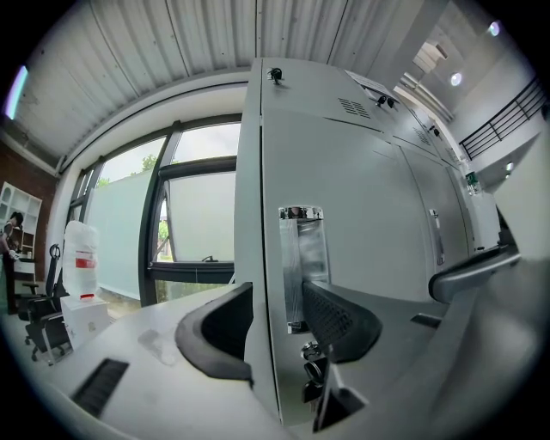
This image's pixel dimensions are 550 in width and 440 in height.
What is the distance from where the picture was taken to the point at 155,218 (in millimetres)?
817

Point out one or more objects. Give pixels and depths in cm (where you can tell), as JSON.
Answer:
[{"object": "door", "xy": [369, 215], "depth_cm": 12.9}, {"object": "handle", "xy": [303, 266], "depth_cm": 10.9}, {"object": "key", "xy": [310, 365]}]

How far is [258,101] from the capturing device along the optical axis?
19.0 centimetres

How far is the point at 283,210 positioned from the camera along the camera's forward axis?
0.400ft

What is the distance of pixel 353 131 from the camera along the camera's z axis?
0.539 ft

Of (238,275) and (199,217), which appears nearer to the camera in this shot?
(238,275)

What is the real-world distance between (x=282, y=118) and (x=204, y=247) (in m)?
1.101

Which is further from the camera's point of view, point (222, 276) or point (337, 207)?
point (222, 276)

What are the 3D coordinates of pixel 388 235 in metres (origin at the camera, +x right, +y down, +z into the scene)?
(0.131, 0.018, 0.126)

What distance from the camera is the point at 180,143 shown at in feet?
3.491

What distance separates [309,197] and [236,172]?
0.298ft

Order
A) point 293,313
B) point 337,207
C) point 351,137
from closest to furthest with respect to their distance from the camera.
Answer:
point 293,313 < point 337,207 < point 351,137

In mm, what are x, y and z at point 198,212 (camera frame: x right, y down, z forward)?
(-647, -57, 980)

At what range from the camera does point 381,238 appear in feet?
0.408

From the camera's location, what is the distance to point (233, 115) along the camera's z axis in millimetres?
1132

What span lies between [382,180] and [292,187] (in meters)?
0.127

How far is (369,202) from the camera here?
13.2 cm

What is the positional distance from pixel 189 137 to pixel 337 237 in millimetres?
1648
